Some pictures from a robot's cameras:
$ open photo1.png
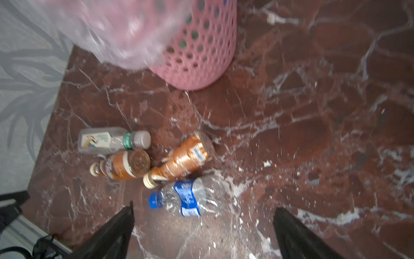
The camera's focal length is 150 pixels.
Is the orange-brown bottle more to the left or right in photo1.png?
left

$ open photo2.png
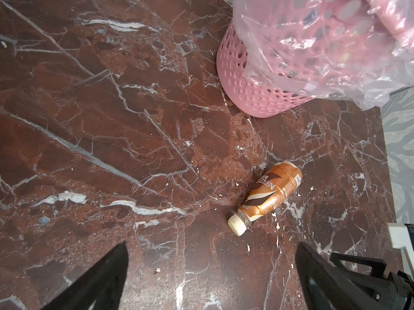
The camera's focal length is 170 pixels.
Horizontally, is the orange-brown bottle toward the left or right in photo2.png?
right

